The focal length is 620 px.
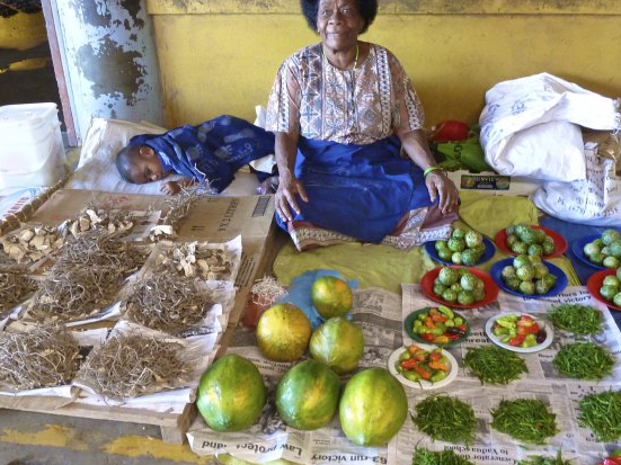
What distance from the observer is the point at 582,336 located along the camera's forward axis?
7.83 feet

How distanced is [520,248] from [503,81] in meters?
1.35

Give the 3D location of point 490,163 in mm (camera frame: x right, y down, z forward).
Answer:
(974, -372, 3362)

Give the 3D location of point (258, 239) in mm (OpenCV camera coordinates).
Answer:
(-247, 32, 2953)

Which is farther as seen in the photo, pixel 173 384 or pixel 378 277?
pixel 378 277

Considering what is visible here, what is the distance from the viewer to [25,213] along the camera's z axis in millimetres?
3092

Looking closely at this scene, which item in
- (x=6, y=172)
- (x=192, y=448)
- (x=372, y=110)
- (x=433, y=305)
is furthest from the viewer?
(x=6, y=172)

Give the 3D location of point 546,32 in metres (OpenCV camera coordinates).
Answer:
(1.40, -1.19, 3.69)

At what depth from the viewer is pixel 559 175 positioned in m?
3.24

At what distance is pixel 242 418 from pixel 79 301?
2.85ft

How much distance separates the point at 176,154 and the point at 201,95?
2.75ft

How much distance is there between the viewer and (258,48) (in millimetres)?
3954

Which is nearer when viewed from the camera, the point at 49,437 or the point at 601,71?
the point at 49,437

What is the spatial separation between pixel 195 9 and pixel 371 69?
141 cm

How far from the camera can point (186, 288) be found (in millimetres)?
2340

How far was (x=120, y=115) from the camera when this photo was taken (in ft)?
13.3

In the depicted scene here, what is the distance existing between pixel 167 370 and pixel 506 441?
1112 millimetres

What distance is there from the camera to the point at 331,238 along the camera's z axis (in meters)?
3.08

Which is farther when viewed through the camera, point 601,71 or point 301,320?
point 601,71

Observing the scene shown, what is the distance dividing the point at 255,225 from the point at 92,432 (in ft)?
4.13

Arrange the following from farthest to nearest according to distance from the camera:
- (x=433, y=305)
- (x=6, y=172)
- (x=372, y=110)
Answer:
(x=6, y=172), (x=372, y=110), (x=433, y=305)

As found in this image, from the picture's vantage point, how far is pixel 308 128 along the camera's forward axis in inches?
125

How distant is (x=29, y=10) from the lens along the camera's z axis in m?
8.77
